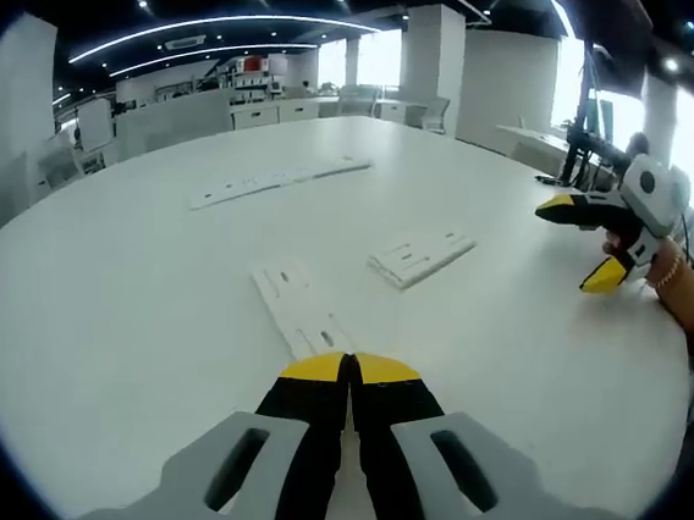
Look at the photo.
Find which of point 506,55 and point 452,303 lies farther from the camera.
point 506,55
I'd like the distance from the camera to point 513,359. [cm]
13.6 centimetres
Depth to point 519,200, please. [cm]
37.5 centimetres
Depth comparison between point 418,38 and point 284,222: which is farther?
point 418,38
